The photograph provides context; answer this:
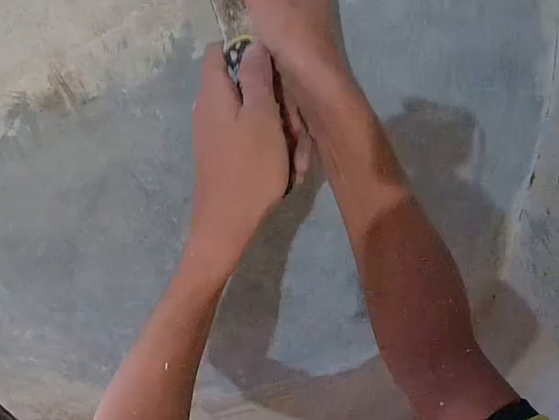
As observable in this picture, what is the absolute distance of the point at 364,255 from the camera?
0.982 ft

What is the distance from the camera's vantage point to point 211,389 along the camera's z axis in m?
0.635

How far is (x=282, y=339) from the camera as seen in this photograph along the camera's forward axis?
592mm

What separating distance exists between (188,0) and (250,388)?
624 millimetres

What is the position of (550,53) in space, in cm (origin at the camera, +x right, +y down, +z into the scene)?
(41.8, -19.8, 45.0)

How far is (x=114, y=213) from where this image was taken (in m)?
0.374

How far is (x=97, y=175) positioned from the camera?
0.342 metres

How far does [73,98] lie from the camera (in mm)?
290

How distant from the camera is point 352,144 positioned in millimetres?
262

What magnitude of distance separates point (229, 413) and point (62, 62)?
2.304 feet

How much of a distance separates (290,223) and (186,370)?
9.09 inches

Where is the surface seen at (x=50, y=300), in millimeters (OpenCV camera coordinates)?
(-269, 120, 416)

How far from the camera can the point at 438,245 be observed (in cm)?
27.3

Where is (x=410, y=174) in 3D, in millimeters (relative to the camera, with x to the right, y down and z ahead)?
(170, -40, 489)

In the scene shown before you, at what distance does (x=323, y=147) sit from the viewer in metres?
0.278
